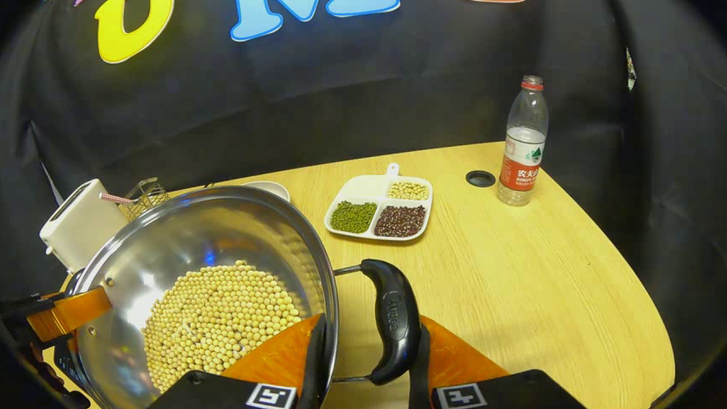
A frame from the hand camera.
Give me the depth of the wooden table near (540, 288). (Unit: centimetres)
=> 27.3 cm
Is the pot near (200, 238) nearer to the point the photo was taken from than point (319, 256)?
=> no
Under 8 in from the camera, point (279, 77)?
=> no
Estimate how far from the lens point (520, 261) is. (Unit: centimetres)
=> 31.6 cm
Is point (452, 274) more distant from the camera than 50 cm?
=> no
